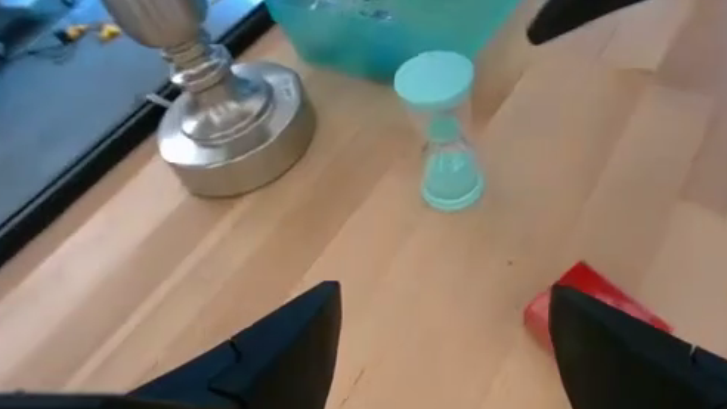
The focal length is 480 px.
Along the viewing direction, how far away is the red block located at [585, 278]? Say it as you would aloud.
twenty-four centimetres
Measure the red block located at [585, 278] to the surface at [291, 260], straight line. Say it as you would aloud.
nineteen centimetres
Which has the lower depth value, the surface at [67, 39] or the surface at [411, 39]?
the surface at [411, 39]
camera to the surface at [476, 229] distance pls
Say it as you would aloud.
thirty-one centimetres
